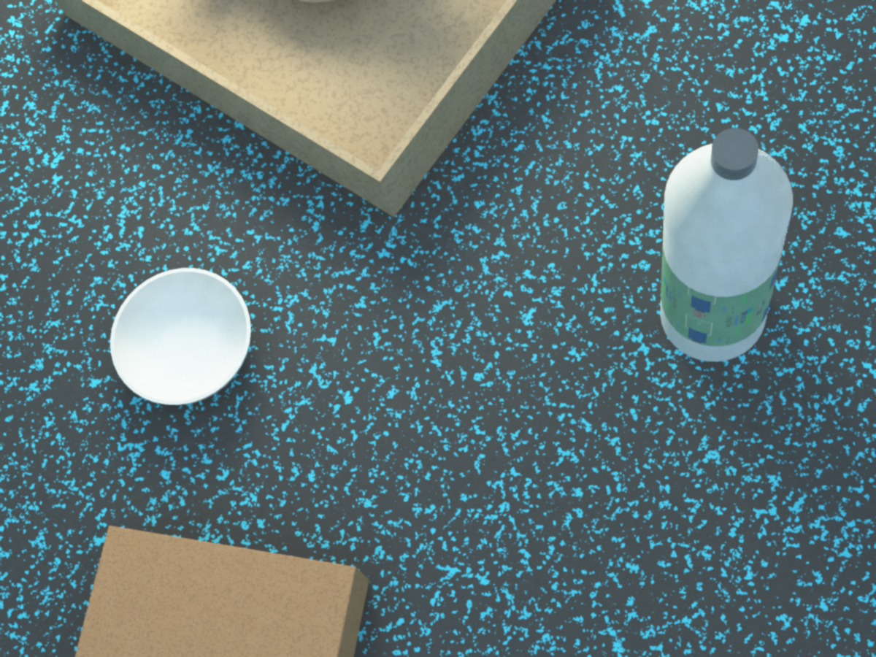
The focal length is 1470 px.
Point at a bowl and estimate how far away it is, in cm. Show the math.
Pixel: (180, 336)
Endpoints: (111, 336), (250, 336)
Apparent span = 250 - 111 = 139 px
Actual span ≈ 12.1 cm
Depth = focal length * actual span / apparent span = 1470 * 12.1 / 139 = 128.0 cm
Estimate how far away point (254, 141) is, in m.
1.353
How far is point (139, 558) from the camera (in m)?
1.172
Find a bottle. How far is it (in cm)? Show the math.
Pixel: (722, 245)
Endpoints: (662, 242), (783, 247)
Apparent span = sqrt((783 - 662)^2 + (247 - 242)^2) = 121 px
Actual span ≈ 8.5 cm
Depth = focal length * actual span / apparent span = 1470 * 8.5 / 121 = 103.3 cm
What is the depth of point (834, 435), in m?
1.194
